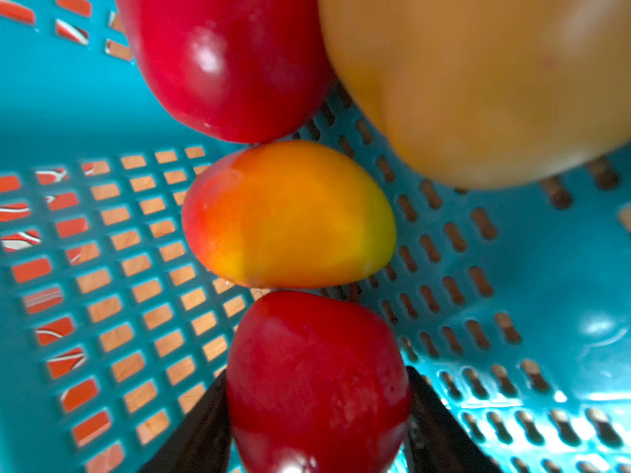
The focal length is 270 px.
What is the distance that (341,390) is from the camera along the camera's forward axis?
0.069 meters

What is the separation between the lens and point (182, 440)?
0.065 meters

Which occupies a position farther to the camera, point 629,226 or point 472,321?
point 472,321

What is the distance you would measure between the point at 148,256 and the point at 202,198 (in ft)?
0.144

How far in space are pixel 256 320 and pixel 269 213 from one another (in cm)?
3.2

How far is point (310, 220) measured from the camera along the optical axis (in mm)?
74

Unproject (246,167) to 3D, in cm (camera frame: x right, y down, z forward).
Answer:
(-2.1, -2.0, 8.1)

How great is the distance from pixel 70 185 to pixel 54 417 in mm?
76

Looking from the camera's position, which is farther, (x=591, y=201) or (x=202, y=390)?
(x=202, y=390)

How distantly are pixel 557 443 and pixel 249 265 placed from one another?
10.9 centimetres

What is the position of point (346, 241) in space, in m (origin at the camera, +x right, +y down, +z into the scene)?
(0.009, 0.001, 0.077)

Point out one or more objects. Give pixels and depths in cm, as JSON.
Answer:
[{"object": "basket", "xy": [564, 287], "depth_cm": 7.2}]

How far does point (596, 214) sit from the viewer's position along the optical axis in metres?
0.065

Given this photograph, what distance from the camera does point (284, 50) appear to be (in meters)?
0.061

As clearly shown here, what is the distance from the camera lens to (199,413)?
0.241ft

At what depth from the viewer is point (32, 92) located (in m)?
0.100

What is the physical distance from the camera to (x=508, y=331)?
0.084m
